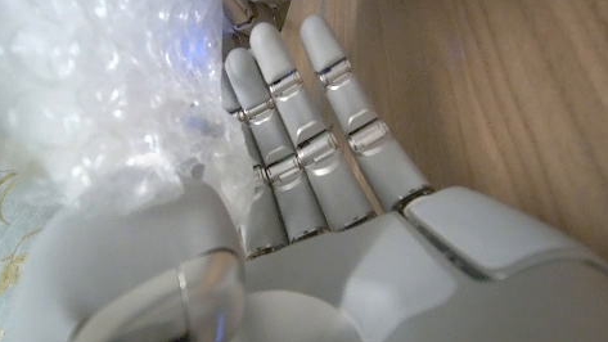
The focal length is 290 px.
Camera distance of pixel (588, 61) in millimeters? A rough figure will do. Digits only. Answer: 117
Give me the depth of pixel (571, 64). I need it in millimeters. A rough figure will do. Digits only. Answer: 121
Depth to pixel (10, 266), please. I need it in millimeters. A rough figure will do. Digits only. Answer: 336
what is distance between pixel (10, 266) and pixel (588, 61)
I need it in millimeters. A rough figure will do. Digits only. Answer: 553
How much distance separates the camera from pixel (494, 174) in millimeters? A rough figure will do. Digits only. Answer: 139
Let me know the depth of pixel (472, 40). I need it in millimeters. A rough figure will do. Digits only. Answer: 169
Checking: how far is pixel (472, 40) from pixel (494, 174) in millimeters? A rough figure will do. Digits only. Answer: 75
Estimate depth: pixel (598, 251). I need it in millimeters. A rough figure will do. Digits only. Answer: 102
